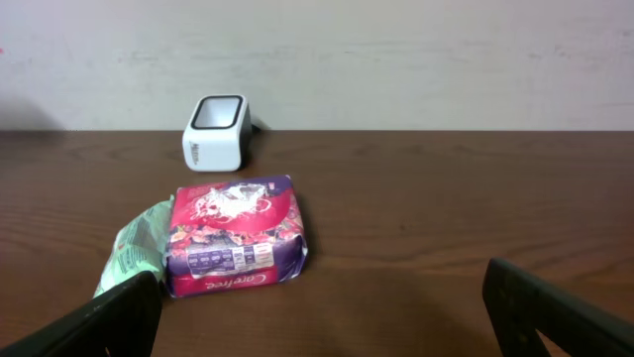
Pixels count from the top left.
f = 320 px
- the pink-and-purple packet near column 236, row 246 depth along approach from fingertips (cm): 15.8
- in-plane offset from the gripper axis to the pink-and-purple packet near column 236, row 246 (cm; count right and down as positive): -6.9, 10.0
